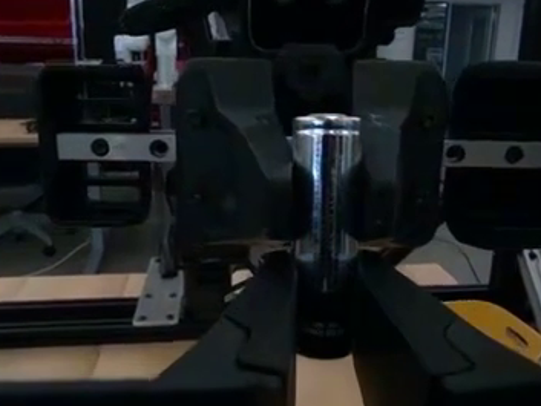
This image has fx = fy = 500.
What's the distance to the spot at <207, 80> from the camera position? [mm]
roughly 143 mm
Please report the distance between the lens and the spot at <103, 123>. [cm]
roughly 17.5 cm
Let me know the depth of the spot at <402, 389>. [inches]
roughly 2.8 in
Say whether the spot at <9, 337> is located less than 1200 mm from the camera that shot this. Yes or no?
yes
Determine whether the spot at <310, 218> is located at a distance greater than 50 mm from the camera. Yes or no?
yes
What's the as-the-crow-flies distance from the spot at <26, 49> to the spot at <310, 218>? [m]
roughly 3.645 m
